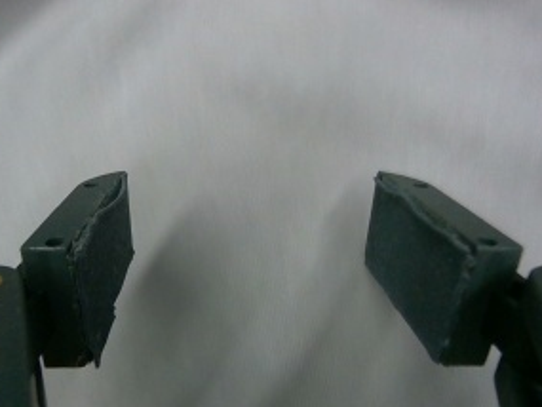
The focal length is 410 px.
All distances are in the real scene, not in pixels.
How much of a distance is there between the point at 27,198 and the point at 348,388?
0.136 meters

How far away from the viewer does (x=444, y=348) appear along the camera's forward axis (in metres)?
0.085

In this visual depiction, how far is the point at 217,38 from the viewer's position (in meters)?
0.168

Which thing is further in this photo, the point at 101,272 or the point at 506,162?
the point at 506,162

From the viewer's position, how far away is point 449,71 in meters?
0.163

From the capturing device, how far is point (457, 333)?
0.083 m

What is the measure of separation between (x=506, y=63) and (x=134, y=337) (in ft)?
0.541

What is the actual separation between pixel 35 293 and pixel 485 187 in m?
0.147

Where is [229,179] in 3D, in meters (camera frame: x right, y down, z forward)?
(-0.016, -0.009, 0.156)

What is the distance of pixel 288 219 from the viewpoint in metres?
0.153

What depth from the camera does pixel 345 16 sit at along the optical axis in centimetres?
16.8

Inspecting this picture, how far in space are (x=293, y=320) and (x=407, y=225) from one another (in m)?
0.063

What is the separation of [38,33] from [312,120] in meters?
0.123

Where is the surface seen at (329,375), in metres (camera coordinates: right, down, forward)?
(0.019, 0.058, 0.140)

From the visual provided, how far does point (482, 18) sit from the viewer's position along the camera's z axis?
0.538 feet

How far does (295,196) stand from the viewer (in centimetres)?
15.5

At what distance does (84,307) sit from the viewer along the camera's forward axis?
0.246 ft

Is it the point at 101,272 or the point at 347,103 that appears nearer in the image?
the point at 101,272

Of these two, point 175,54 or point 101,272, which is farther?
point 175,54

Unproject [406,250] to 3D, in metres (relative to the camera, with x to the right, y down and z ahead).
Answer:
(0.030, 0.011, 0.098)

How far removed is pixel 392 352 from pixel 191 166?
0.097 meters
